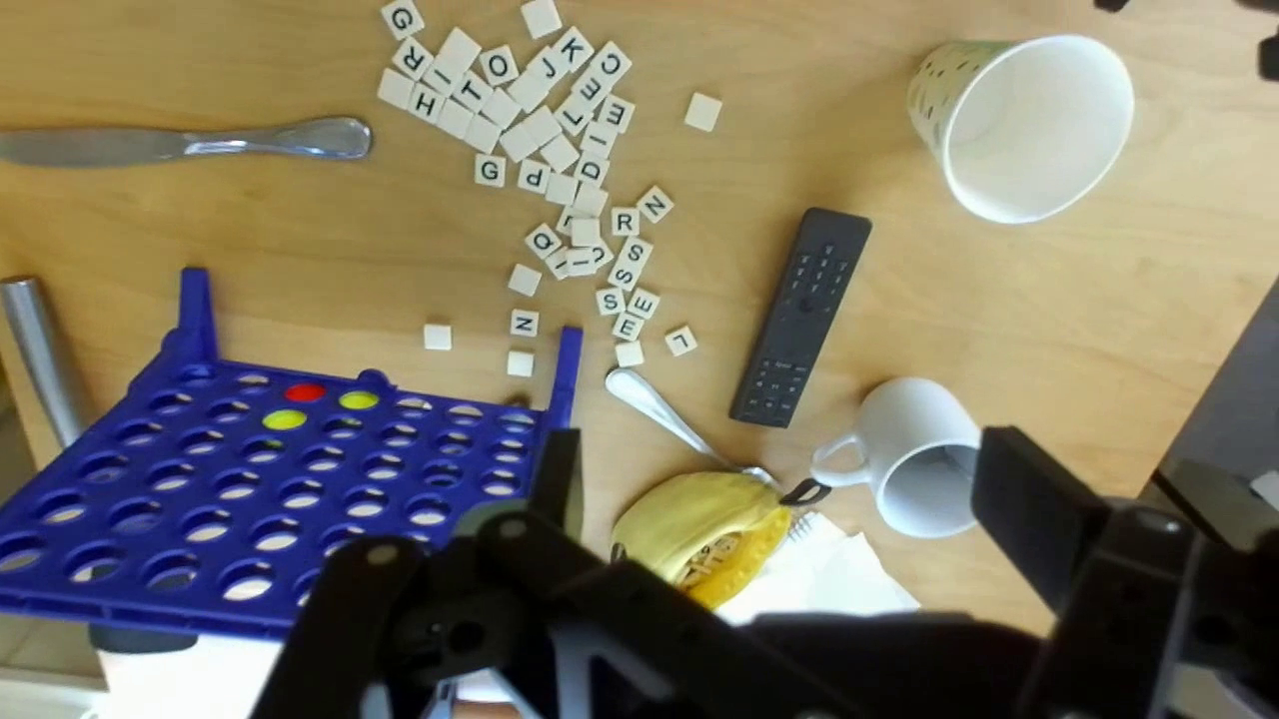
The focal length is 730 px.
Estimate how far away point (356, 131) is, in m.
0.469
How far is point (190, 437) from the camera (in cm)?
44.4
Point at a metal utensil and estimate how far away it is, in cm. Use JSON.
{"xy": [335, 138], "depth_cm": 47.1}
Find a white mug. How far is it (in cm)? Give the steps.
Position in the image: (916, 435)
Endpoints: (880, 511), (952, 394)
Span in pixels = √((952 - 880)² + (511 - 394)²) = 137 px
Actual span ≈ 9.5 cm
Distance from the camera = focal length · actual span / span in pixels = 730 · 9.5 / 137 = 50.6 cm
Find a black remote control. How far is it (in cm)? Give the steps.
Position in the image: (823, 253)
Endpoints: (771, 306), (827, 330)
Span in pixels = √((827 - 771)² + (330 - 306)²) = 61 px
Actual span ≈ 4.4 cm
Distance from the camera = focal length · actual span / span in pixels = 730 · 4.4 / 61 = 52.7 cm
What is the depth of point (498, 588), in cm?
11.1
